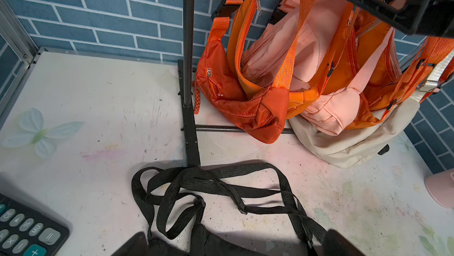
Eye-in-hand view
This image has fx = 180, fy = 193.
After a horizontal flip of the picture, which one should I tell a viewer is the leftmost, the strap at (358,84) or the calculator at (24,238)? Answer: The strap
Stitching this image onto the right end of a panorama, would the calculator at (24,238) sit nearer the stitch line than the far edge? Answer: Yes
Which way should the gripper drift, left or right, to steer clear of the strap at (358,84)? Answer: Left
